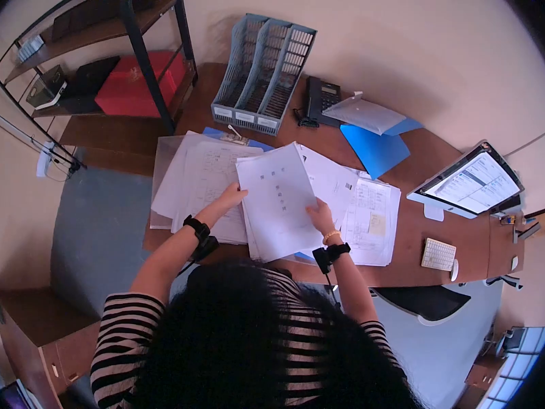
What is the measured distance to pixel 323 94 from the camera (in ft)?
2.340

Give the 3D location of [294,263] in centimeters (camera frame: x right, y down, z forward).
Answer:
(7.2, 18.6, 64.7)

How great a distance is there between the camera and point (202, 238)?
0.413 meters

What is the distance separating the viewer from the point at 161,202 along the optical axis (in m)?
0.581

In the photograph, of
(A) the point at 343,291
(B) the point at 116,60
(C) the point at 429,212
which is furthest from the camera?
(C) the point at 429,212

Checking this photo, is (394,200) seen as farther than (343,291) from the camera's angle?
Yes

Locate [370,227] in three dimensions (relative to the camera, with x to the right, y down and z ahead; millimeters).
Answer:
(344, 80, 669)

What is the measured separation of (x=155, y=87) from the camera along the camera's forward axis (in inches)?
18.40

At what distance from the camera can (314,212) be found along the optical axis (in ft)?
1.763

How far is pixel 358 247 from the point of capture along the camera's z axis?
0.646 metres

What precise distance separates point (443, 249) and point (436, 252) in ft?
0.175

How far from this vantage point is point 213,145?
2.071 feet

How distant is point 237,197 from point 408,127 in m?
0.649

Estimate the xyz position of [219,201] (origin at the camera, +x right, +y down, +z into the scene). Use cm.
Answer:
(-11.6, -0.7, 45.1)

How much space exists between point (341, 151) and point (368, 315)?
1.817 ft

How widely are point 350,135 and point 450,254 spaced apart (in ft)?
2.407

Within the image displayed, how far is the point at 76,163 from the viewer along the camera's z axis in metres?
1.060

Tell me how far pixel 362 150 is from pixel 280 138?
1.035ft

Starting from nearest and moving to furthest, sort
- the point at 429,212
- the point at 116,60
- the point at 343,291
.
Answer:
the point at 343,291
the point at 116,60
the point at 429,212

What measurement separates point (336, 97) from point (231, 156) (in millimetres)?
467

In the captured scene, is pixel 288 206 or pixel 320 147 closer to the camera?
pixel 288 206

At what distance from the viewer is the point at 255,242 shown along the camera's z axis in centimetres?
58.9

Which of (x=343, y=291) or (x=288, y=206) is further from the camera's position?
(x=288, y=206)
